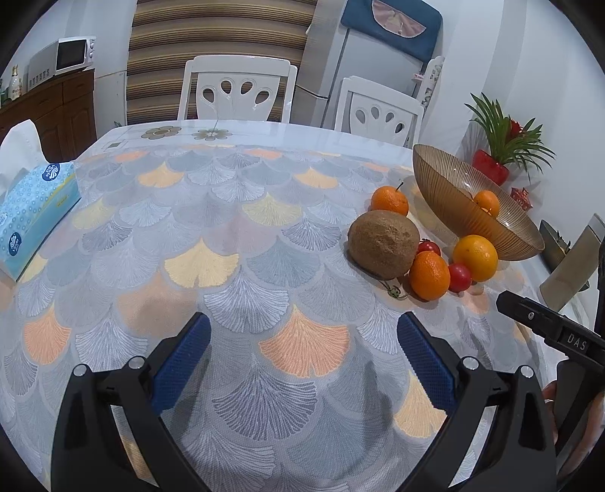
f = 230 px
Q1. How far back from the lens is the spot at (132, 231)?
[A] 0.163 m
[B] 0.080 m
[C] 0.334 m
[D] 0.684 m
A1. [A]

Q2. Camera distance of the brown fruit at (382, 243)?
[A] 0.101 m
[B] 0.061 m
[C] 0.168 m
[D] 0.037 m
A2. [C]

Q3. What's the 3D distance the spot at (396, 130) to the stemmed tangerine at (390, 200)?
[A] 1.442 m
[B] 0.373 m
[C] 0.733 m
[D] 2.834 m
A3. [C]

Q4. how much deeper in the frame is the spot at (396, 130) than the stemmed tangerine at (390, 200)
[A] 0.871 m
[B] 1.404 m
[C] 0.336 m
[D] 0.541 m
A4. [D]

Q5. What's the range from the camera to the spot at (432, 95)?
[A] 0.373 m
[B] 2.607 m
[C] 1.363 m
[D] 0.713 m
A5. [D]

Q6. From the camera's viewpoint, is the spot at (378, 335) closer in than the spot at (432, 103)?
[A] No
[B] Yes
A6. [B]

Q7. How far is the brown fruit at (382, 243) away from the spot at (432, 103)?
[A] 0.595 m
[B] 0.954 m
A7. [B]

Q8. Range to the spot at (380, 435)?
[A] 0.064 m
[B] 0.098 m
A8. [B]

